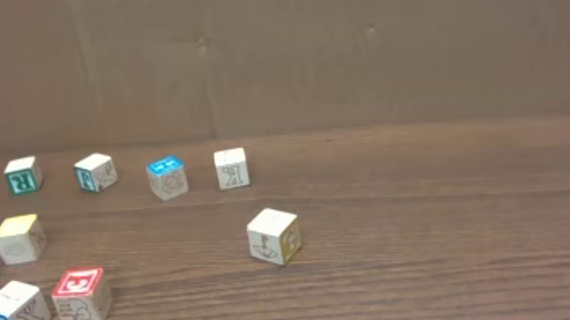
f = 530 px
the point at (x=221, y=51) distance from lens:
60.0 cm
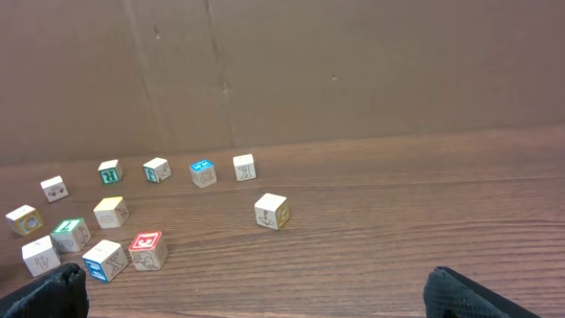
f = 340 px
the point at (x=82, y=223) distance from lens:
42.1 cm
